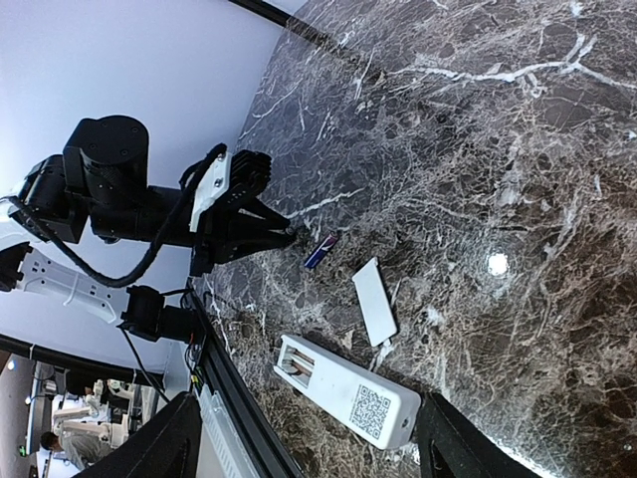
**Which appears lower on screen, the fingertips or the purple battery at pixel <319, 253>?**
the fingertips

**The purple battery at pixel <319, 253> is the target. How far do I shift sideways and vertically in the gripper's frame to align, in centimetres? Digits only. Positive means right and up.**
0.9, -5.5

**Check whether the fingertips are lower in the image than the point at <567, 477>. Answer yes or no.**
no

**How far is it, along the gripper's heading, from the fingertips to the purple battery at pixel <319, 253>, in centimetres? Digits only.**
20.7

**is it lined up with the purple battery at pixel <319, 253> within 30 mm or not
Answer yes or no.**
no

